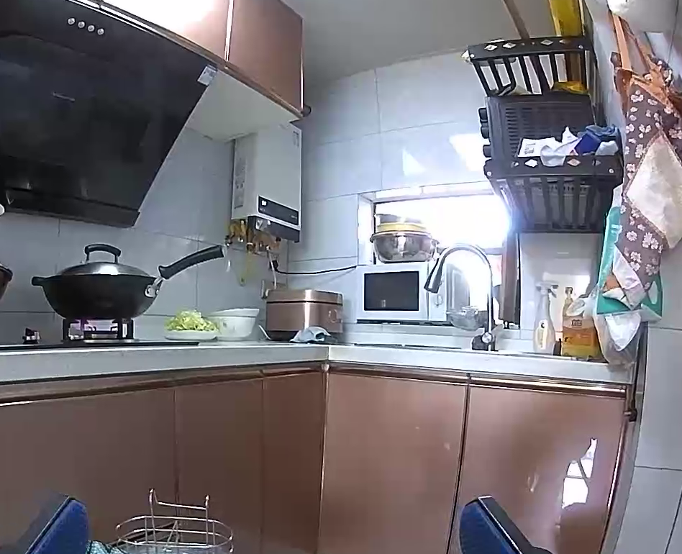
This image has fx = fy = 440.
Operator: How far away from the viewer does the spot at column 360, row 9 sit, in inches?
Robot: 63.9 in
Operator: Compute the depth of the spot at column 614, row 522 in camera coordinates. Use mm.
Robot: 810 mm
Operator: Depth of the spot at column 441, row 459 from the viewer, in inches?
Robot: 44.7 in
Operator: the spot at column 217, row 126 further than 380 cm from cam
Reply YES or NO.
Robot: NO
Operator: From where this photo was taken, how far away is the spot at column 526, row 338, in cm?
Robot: 158.7 cm
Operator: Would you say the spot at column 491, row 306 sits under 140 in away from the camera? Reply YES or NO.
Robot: YES
